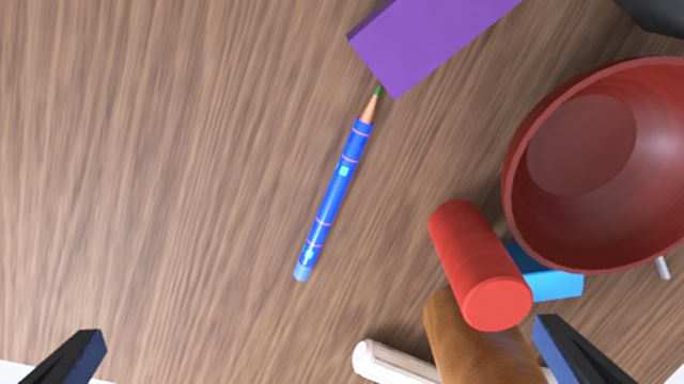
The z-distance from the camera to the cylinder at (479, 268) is 19.8 cm.
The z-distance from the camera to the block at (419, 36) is 19.1 cm.
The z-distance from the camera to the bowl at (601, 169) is 24.3 cm.
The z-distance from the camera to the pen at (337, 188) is 23.5 cm.
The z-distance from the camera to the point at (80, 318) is 27.8 cm.
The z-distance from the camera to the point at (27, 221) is 24.5 cm.
